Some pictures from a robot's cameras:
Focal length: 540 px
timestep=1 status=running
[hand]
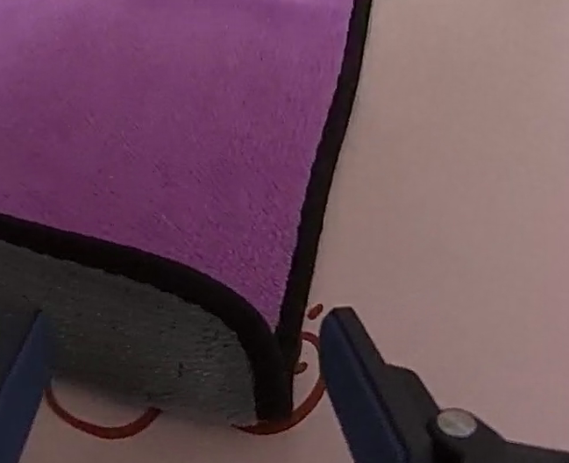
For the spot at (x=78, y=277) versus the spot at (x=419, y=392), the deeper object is the spot at (x=78, y=277).
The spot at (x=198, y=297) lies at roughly 13.6cm from the camera.
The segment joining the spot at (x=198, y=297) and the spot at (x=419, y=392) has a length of 6.5cm.
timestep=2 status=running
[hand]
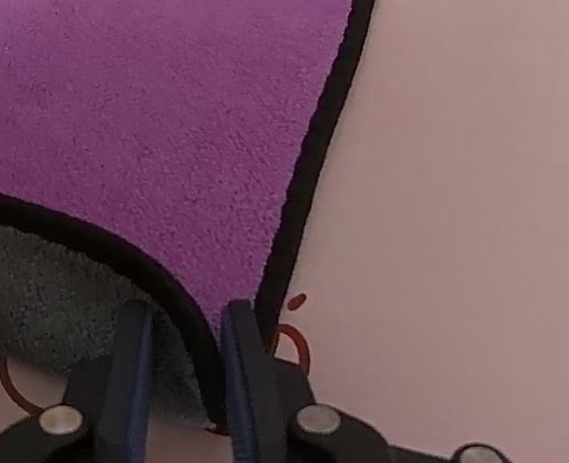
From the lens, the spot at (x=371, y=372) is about 13.8cm away.
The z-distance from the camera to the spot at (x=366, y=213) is 15.6cm.
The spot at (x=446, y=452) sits 13.1cm from the camera.
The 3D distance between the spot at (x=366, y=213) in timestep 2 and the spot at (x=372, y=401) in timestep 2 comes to 5.3cm.
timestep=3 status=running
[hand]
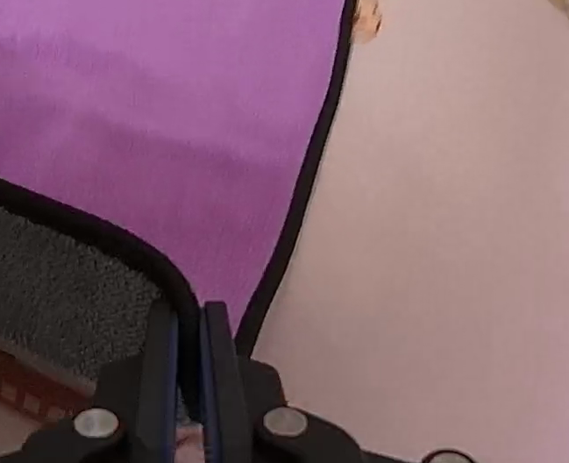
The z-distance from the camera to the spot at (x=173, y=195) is 23.9cm.
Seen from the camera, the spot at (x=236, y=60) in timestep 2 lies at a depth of 17.0cm.
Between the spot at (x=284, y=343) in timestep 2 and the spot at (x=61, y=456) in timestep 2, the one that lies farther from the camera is the spot at (x=284, y=343) in timestep 2.
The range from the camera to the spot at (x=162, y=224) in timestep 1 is 16.5cm.
